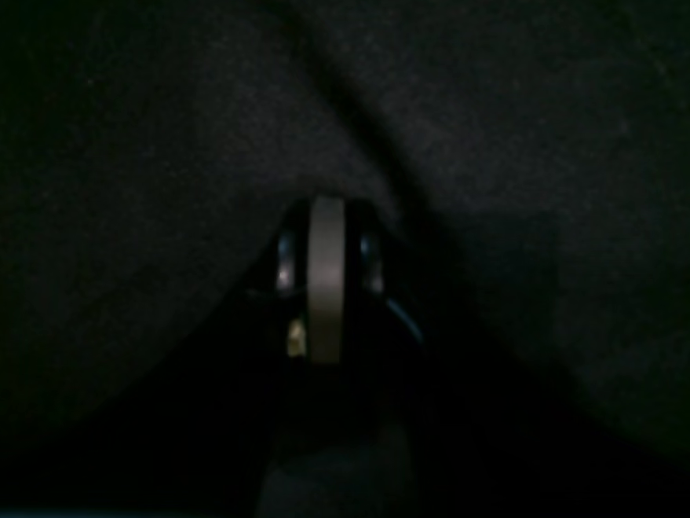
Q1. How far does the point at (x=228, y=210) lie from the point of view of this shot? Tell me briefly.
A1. From where the picture was taken, the point at (x=228, y=210) is about 0.106m away.

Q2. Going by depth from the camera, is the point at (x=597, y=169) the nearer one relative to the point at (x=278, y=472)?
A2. yes

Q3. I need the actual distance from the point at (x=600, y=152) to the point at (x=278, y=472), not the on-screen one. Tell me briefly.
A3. The Euclidean distance from the point at (x=600, y=152) to the point at (x=278, y=472) measures 0.118m.

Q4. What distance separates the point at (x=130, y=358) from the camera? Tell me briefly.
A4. The z-distance from the camera to the point at (x=130, y=358) is 0.120m.

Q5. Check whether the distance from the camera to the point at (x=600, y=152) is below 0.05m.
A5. no

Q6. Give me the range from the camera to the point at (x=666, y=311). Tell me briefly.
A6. Relative to the camera, the point at (x=666, y=311) sits at a depth of 0.104m.

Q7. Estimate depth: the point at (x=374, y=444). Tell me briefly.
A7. The point at (x=374, y=444) has a depth from the camera of 0.119m.

